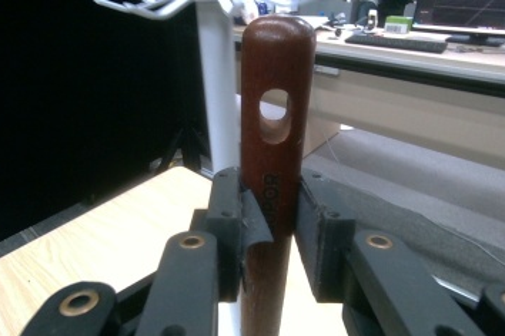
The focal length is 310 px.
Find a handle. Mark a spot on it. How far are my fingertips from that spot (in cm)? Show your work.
Where the fingertips would meet: at (262, 188), depth ≈ 11.2 cm
Handle: at (278, 37), depth ≈ 7.7 cm
Ahead = object depth − fingertip depth = 7.7 − 11.2 = -3.5 cm
Right of the fingertips ≈ 0.1 cm
Down from the fingertips ≈ -4.0 cm
Straight-line distance = √(ahead² + right² + down²) = √((-3.5)² + 0.1² + (-4.0)²) = 5.3 cm
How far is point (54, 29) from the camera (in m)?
1.063
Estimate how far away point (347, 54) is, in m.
1.038
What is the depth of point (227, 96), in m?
0.179
